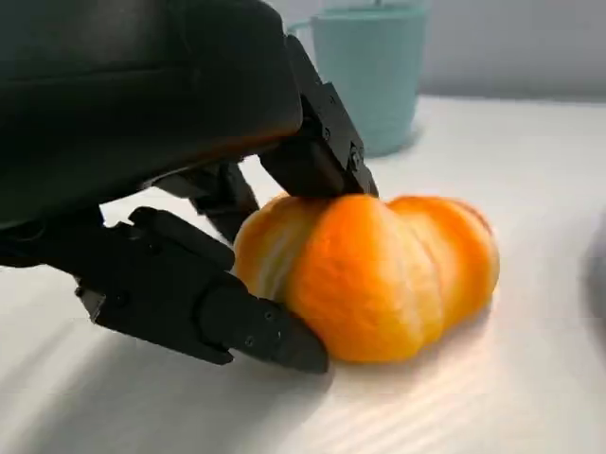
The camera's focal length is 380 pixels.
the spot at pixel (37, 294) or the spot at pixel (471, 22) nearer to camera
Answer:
The spot at pixel (37, 294), it seems.
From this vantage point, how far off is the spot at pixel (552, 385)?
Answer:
13.2cm or so.
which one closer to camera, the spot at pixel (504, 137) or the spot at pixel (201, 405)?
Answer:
The spot at pixel (201, 405) is closest.
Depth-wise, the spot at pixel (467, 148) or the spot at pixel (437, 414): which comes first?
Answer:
The spot at pixel (437, 414) is in front.
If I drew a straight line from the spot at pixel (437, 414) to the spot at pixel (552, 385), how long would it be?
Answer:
About 4.3cm.
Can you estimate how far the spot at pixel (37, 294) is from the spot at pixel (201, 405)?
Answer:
It comes to 14.1cm.
